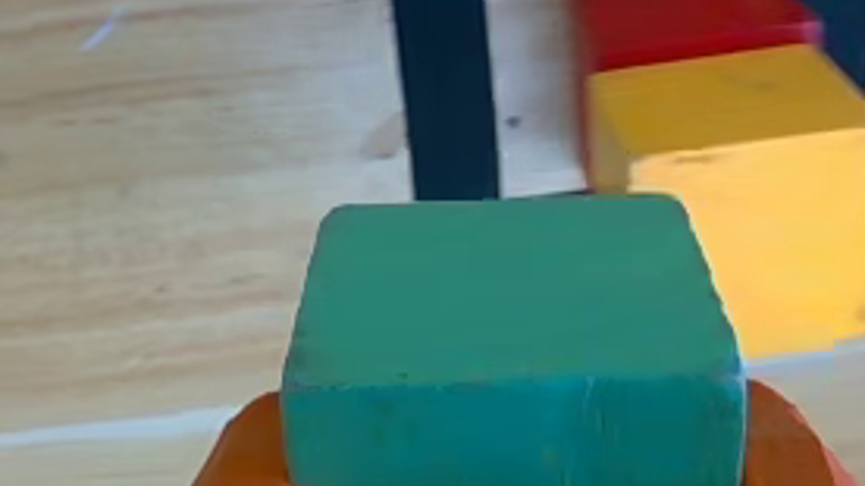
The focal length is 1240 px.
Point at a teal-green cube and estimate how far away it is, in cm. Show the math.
Position in the image: (512, 396)
Endpoints: (290, 458), (741, 450)
Size in pixels = √((741 - 290)² + (458 - 450)²) = 451 px
True size ≈ 4.1 cm
Depth = focal length × true size / size in pixels = 1240 × 4.1 / 451 = 11.3 cm
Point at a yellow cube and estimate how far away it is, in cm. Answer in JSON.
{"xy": [763, 139], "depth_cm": 18.9}
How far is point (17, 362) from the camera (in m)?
0.29
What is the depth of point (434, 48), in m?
0.26
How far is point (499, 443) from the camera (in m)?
0.11
